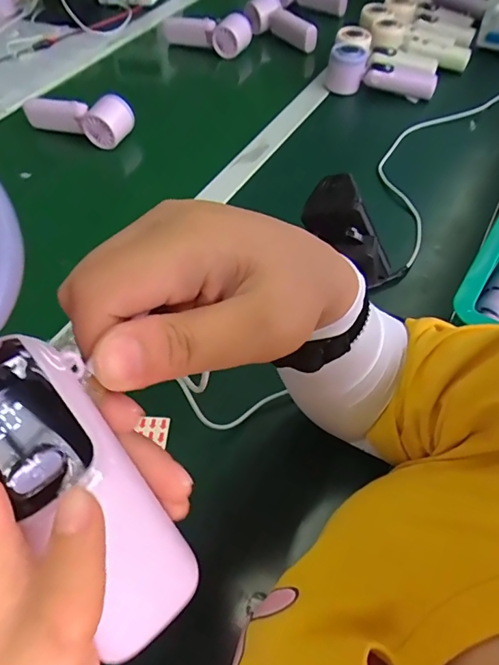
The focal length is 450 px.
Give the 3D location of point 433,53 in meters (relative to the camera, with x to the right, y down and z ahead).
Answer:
(0.316, -0.479, 0.776)

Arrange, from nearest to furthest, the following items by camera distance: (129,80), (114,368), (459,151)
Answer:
1. (114,368)
2. (459,151)
3. (129,80)

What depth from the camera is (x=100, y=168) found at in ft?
2.288

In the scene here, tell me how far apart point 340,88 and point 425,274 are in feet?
1.366

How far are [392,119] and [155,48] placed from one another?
61.3 cm

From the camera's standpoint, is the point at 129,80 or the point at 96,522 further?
the point at 129,80

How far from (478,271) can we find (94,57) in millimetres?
819

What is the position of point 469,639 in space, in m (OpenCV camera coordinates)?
(0.088, 0.123, 0.181)

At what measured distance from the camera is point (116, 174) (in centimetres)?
68.9

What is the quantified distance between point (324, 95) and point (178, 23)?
0.322 metres

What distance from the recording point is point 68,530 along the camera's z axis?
0.100m

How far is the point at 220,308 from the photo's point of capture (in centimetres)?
14.4

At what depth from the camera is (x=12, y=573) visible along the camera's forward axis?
0.099 m

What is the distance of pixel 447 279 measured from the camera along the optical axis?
19.23 inches

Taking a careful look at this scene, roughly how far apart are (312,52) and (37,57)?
521 mm

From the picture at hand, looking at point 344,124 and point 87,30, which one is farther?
point 87,30

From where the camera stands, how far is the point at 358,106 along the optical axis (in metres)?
0.762

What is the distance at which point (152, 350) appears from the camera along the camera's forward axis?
135 mm

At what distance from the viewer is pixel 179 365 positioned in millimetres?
139

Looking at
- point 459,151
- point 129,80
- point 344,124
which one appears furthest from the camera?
point 129,80

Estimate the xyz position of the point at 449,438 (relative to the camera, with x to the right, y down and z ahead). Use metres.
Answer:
(0.112, 0.060, 0.254)

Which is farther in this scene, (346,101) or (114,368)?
(346,101)

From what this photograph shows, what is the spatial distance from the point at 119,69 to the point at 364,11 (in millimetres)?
607
